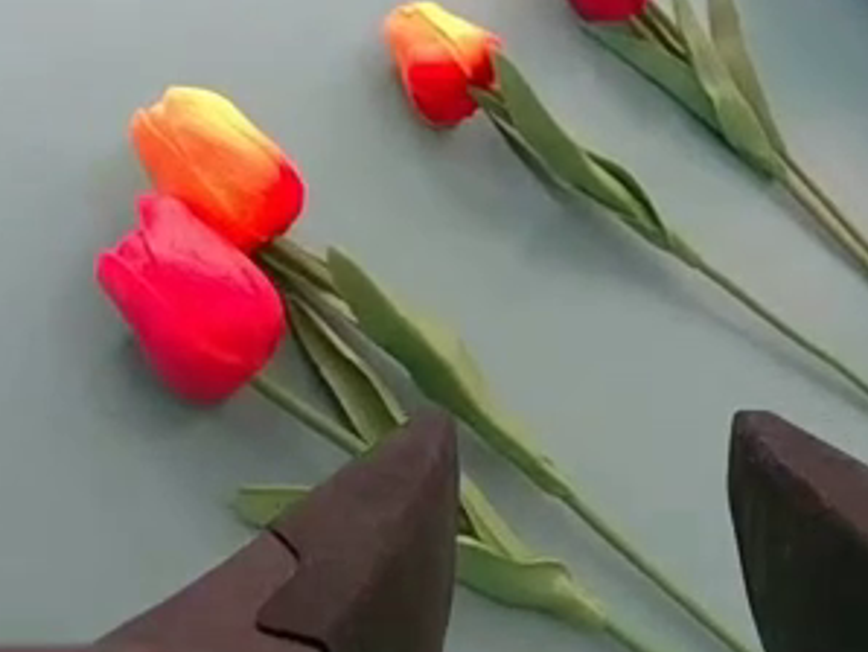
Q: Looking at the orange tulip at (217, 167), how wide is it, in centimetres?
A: 2.5 cm
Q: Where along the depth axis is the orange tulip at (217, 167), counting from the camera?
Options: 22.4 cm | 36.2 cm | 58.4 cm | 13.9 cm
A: 22.4 cm
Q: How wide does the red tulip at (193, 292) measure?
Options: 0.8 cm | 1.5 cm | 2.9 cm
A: 2.9 cm
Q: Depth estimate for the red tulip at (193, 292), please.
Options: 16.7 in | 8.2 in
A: 8.2 in
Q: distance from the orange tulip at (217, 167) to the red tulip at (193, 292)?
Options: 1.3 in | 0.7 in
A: 1.3 in
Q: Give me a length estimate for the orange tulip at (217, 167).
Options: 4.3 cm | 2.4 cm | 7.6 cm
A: 4.3 cm
